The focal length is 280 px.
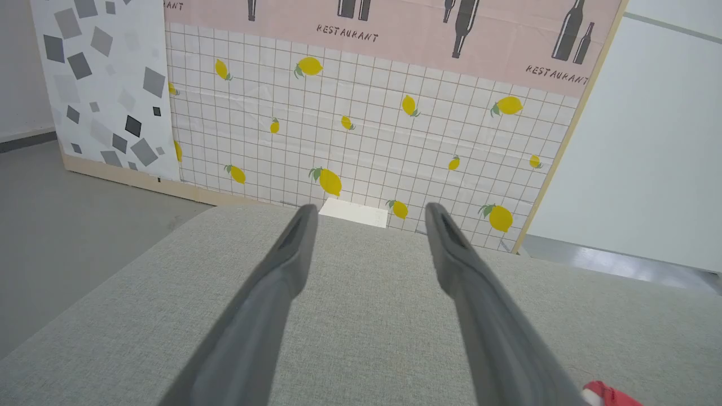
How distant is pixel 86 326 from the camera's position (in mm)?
234

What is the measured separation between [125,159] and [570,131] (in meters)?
1.56

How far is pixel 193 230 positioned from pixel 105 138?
3.343 feet

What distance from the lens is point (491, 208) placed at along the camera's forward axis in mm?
922

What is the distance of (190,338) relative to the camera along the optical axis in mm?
233

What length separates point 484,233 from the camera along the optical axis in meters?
0.96

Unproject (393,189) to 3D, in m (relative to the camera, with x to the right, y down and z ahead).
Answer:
(0.115, -0.014, 0.946)

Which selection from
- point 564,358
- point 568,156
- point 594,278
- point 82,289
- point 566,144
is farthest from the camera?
point 568,156

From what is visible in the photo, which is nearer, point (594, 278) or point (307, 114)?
point (594, 278)

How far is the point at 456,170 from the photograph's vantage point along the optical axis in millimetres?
890

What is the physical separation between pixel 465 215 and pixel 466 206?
3.3cm

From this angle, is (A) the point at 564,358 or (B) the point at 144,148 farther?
(B) the point at 144,148

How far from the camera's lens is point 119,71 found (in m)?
0.90

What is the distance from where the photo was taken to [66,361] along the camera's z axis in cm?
20.3

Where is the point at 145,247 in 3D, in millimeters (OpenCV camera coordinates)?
(-680, 172, 855)

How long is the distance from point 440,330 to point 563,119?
2.655 ft

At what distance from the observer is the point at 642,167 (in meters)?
0.96

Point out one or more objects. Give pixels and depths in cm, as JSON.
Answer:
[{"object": "tiled lemon-print wall", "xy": [361, 129], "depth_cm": 87.9}]
